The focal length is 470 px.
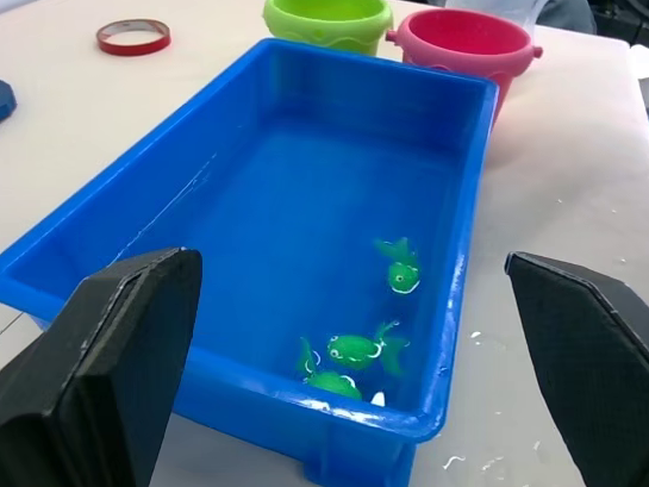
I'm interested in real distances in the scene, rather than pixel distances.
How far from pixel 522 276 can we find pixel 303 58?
33.6 centimetres

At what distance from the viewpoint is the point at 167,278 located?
78 millimetres

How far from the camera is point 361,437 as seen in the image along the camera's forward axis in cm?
17.4

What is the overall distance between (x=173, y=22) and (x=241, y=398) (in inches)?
24.18

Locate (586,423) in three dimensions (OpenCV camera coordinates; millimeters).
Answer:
(40, 28, 70)

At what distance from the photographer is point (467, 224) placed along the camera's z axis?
227mm

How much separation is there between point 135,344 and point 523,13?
54.5 cm

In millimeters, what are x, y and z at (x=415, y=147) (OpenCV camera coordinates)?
(75, -81, 386)

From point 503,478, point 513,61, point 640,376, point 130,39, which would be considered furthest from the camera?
point 130,39

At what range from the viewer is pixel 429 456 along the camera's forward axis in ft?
0.708

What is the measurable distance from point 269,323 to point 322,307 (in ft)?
0.100

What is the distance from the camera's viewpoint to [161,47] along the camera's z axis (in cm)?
56.7

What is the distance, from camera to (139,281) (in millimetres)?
73

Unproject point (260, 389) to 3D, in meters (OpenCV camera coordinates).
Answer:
(-0.022, 0.051, 0.166)

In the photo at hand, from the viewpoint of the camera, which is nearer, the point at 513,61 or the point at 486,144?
the point at 486,144

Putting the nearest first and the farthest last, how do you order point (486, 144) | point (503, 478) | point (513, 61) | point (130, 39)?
point (503, 478) → point (486, 144) → point (513, 61) → point (130, 39)

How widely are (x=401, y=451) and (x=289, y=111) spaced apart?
0.994ft

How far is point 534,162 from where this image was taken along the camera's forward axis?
419mm

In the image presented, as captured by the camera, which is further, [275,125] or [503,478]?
[275,125]

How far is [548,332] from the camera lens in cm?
8.2

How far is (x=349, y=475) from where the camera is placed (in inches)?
7.92

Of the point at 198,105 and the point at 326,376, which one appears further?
the point at 198,105

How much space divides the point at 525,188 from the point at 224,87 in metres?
0.256
